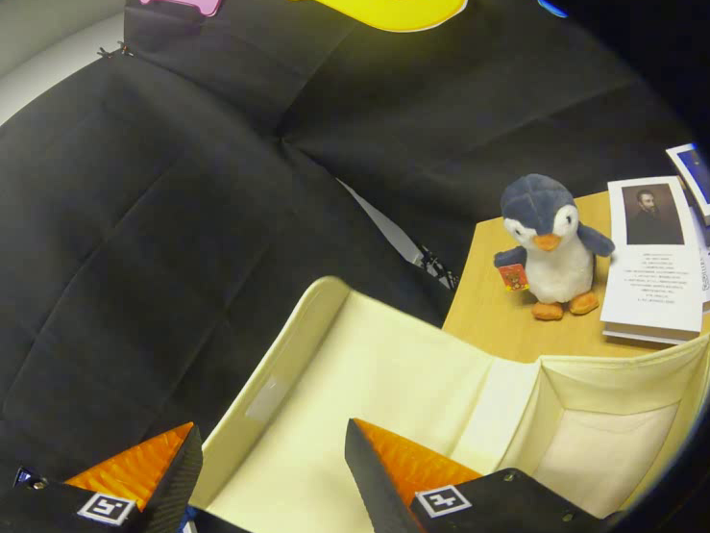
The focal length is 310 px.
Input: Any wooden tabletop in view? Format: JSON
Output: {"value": true}
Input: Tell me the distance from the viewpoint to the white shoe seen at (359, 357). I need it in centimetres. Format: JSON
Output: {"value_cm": null}
